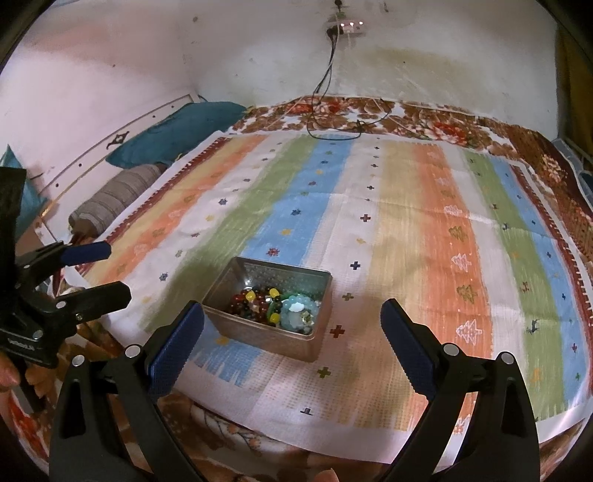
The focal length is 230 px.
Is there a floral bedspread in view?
yep

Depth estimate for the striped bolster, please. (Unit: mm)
604mm

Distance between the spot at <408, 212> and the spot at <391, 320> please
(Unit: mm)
374mm

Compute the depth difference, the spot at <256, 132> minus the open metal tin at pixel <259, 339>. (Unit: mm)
646mm

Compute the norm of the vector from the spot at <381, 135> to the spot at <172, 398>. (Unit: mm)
898mm

